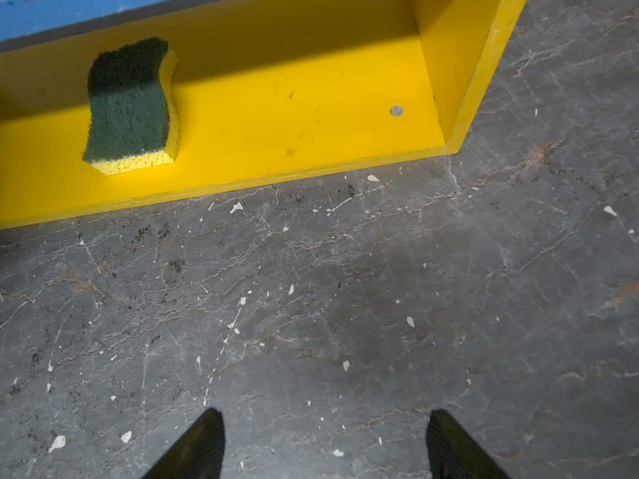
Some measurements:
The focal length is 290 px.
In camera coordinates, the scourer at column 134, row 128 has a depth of 232 mm.
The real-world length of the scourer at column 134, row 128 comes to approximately 112 mm.
